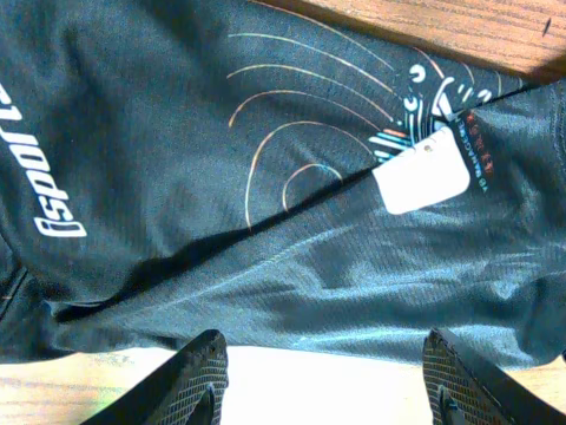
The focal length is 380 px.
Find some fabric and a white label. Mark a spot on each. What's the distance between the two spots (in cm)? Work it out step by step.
Fabric: at (175, 129), depth ~ 13.9 cm
White label: at (423, 177), depth ~ 15.6 cm
Gap across the image ~ 9.6 cm
Depth gap = 15.6 - 13.9 = 1.7 cm
Distance = sqrt(gap across the image**2 + depth gap**2) = sqrt(9.6**2 + 1.7**2) = 9.7 cm
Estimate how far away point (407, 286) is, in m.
0.18
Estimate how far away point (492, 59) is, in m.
0.15
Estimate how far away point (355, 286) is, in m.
0.18
